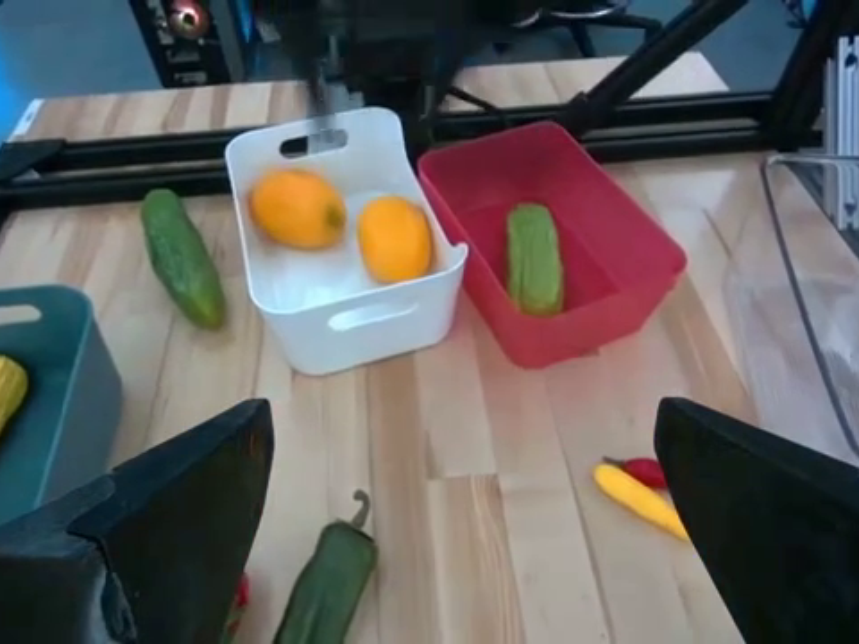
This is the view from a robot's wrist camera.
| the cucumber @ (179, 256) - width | 43 mm. |
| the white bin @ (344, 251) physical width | 152 mm. |
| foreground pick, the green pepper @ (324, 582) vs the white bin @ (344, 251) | The green pepper. |
